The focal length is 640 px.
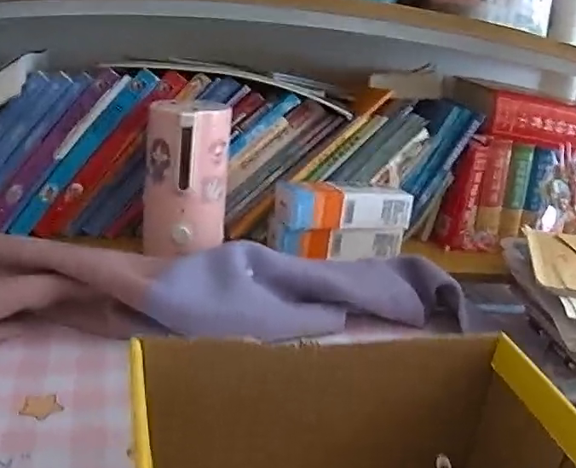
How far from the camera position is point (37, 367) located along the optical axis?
52.0 centimetres

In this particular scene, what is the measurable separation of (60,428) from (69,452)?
31 millimetres

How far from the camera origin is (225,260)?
0.60m

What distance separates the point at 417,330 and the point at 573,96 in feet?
1.96

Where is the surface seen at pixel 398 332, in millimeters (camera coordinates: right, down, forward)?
(115, 101, 654)

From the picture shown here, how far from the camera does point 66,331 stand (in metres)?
0.58

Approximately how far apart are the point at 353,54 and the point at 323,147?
189 mm

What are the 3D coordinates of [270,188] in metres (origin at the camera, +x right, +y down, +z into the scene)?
(-0.020, -0.052, 0.735)

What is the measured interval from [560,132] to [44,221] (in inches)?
26.30

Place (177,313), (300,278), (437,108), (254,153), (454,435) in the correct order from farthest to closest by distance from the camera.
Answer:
(437,108)
(254,153)
(300,278)
(177,313)
(454,435)

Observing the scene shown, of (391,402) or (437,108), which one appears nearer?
(391,402)

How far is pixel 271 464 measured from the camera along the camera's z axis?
15.67 inches

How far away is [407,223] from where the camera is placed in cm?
73.6

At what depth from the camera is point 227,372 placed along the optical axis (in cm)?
36.7

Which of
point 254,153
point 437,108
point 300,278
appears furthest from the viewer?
point 437,108

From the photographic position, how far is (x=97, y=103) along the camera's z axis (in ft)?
2.21

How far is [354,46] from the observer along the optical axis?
0.84 metres

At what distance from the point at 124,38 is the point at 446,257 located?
19.76 inches

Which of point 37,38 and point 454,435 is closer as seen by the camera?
point 454,435

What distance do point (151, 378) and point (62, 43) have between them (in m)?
0.60

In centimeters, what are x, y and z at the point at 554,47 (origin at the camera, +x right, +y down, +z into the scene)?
(29.7, -22.7, 66.5)

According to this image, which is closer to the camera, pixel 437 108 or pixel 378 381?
pixel 378 381

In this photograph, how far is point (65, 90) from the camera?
0.67 meters
